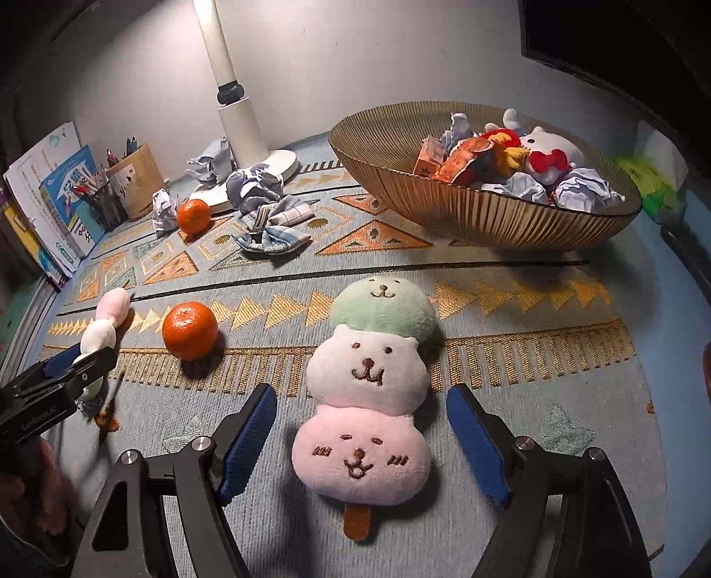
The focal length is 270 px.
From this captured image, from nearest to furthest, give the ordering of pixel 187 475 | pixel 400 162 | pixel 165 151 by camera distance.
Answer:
pixel 187 475, pixel 400 162, pixel 165 151

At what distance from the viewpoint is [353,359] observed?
0.112 meters

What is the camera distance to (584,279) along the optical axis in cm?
15.7

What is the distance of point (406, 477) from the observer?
86mm

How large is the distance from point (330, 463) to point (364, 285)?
0.088m

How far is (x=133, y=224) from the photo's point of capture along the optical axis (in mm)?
354

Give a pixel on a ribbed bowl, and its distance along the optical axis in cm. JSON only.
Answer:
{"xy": [480, 214], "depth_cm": 11.7}

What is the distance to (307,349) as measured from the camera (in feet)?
0.509

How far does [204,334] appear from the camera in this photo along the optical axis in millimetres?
146

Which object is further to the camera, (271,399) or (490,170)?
(490,170)

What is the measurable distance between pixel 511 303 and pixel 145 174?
54.9cm

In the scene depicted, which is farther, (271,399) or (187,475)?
(271,399)

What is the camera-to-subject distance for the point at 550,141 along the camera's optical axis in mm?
142

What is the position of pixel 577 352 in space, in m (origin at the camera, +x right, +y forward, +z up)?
(0.133, 0.126, -0.023)

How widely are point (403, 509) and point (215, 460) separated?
0.083m

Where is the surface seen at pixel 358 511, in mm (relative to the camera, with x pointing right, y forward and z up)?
(0, 92, -81)

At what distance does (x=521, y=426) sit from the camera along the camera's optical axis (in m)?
0.110

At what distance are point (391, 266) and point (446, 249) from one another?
0.045m
